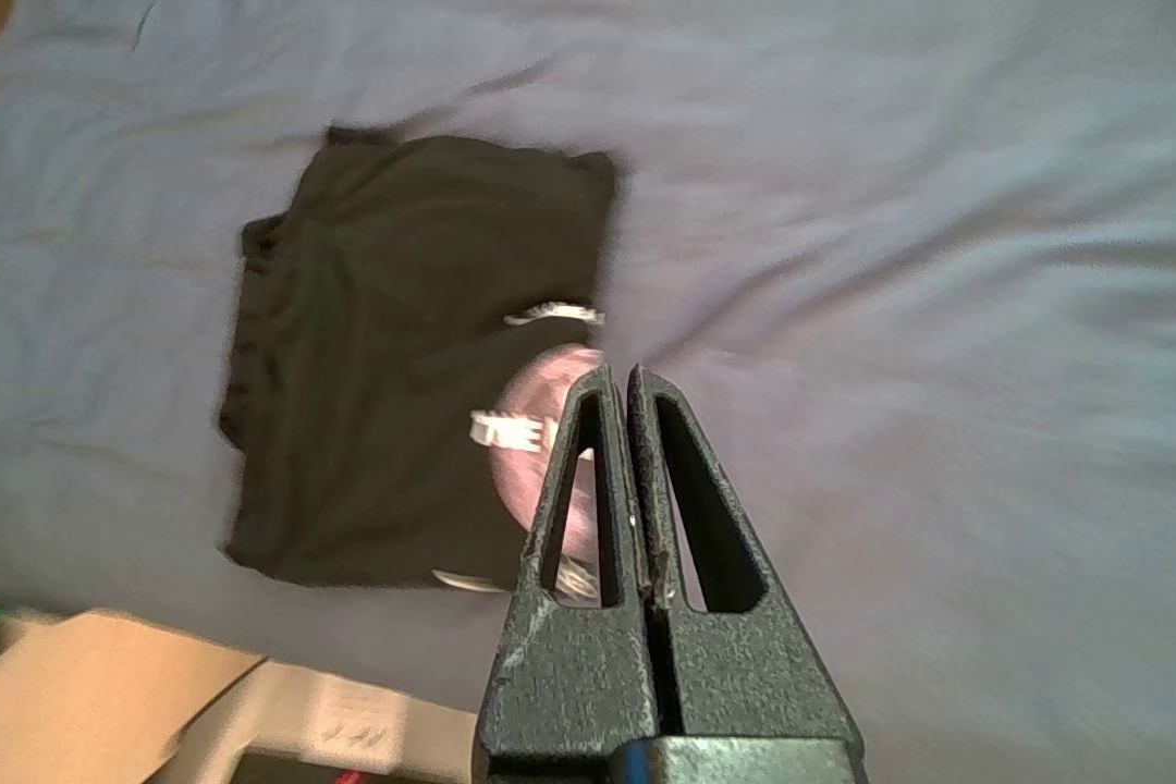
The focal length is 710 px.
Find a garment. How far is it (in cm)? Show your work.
Pixel: (438, 232)
Edge pixels: (381, 583), (439, 137)
Apparent size = sqrt((439 - 381)^2 + (583 - 137)^2) = 450 px
Physical size ≈ 29.9 cm
Distance = focal length * physical size / apparent size = 710 * 29.9 / 450 = 47.2 cm
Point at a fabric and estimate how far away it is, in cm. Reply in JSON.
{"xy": [932, 276], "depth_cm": 41.2}
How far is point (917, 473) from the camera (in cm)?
39.1
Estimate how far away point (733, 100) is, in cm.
48.9
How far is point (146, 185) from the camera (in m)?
0.552
